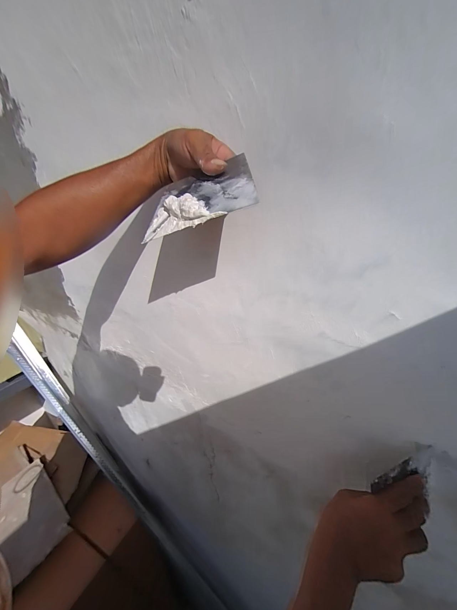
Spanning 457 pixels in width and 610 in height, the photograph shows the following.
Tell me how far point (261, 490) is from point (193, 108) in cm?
82.7

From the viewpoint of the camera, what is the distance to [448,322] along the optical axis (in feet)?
0.879

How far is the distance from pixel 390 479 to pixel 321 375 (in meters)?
0.148

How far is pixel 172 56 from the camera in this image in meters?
0.309

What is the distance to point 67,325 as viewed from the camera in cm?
92.2

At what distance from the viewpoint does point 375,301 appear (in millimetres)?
298

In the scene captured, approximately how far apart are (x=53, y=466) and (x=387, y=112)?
5.820 ft

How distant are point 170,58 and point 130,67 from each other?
0.082m

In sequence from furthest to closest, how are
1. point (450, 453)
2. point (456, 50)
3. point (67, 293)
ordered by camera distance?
point (67, 293), point (450, 453), point (456, 50)

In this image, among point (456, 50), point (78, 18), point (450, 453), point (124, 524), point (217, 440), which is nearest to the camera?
point (456, 50)

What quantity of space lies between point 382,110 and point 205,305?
0.343 metres

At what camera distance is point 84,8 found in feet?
1.108

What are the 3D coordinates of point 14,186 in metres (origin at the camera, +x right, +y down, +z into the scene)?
(-0.637, -0.352, 0.729)

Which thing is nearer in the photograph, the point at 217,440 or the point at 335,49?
the point at 335,49

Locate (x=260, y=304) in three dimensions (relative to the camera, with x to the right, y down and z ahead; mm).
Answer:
(50, -1, 388)

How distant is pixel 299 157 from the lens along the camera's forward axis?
11.18 inches

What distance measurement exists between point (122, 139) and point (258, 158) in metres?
0.294

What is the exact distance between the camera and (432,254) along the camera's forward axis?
261 millimetres

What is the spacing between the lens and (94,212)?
1.055ft

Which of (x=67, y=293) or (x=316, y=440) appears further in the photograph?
(x=67, y=293)

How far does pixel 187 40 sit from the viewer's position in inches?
11.25

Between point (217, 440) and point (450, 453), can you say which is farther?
point (217, 440)

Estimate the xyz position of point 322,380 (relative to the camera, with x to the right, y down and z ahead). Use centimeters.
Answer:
(14.6, 11.7, 37.8)
